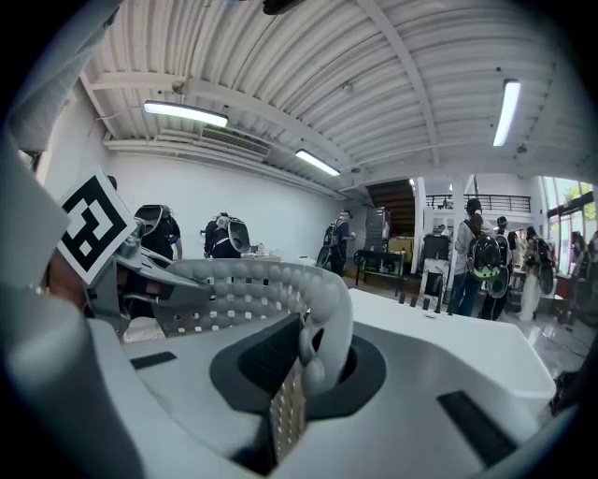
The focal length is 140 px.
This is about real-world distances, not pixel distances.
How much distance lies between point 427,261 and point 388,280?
1.013 m

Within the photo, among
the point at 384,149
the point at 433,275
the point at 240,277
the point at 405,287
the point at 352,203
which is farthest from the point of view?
the point at 352,203

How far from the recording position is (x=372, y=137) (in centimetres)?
197.2

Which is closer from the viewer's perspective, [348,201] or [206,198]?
[206,198]

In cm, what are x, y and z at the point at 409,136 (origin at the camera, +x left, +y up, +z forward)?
(-177.9, 176.7, 168.0)

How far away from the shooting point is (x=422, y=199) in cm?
289.9

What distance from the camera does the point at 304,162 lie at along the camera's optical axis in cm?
298.4

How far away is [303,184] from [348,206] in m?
2.068

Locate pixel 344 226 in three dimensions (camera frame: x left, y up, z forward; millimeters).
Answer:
(-776, 294, 2548)

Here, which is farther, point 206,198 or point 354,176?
point 354,176

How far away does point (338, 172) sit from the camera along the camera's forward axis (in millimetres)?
2788

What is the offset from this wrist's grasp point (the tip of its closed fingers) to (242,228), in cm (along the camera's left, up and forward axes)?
(81.6, 24.7, 175.9)

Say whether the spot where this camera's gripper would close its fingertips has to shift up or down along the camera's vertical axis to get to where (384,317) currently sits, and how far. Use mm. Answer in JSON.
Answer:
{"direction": "down", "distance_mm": 439}

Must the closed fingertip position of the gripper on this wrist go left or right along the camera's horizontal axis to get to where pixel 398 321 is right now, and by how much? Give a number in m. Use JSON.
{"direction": "right", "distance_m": 0.620}

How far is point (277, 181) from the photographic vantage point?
328.7 centimetres

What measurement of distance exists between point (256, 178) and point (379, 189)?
3.274 meters

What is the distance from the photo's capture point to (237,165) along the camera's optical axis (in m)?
2.477

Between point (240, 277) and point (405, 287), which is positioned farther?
point (405, 287)

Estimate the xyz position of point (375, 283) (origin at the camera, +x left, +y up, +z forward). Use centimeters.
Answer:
(-173.8, -95.7, 310.7)

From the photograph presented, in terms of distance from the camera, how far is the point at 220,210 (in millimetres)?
2606

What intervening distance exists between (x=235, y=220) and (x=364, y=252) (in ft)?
8.752

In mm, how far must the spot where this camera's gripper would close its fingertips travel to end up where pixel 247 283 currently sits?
107

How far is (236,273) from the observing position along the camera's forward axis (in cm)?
18.3

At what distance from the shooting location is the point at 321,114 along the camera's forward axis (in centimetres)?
164.3

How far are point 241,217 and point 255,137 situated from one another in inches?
62.67

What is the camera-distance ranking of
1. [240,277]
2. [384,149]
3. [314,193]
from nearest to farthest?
[240,277] → [384,149] → [314,193]

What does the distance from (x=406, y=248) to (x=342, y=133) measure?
2.627 m
